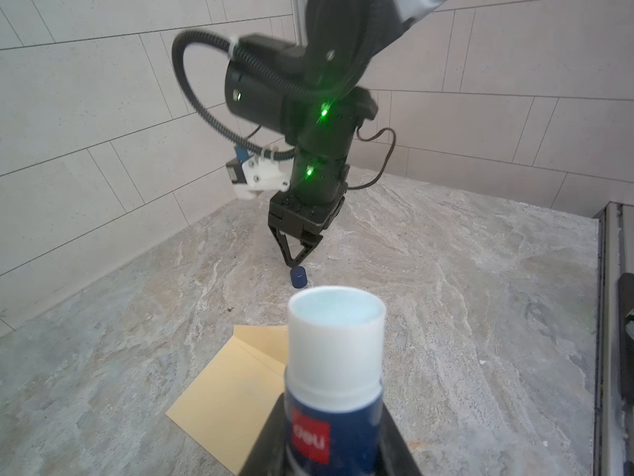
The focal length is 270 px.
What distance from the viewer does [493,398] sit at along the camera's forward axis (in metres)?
0.274

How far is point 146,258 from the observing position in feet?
1.786

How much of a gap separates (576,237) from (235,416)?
0.593 metres

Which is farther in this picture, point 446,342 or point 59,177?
point 59,177

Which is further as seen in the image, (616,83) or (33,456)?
(616,83)

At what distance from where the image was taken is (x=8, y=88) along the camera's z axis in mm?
401

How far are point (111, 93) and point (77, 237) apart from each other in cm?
24.7

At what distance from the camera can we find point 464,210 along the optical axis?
543 millimetres

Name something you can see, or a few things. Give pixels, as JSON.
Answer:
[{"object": "glue stick", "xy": [334, 371]}]

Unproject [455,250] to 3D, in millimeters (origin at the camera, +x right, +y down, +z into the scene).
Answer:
(243, 22, 454)

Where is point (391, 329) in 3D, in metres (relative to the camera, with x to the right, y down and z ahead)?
(0.102, 0.118, 0.353)

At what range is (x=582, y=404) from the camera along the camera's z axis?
0.852ft

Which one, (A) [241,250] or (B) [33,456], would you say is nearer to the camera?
(B) [33,456]

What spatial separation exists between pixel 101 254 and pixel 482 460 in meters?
0.671

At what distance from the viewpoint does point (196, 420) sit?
29.5 centimetres

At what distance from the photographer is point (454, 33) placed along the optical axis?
54.5cm

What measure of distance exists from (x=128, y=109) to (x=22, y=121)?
0.473ft

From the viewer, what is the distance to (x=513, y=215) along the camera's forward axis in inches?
20.05
